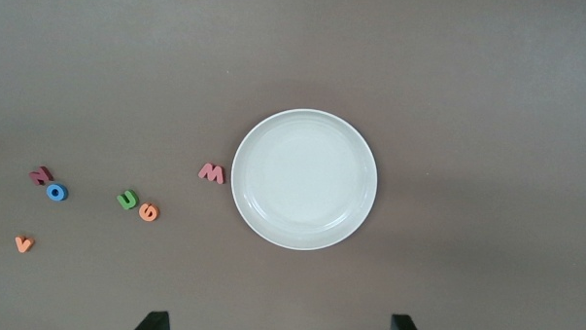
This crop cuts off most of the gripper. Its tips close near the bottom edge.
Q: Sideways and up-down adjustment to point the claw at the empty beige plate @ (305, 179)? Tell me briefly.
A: 1.0cm right and 2.5cm up in the gripper's own frame.
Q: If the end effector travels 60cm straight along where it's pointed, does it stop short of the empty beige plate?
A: no
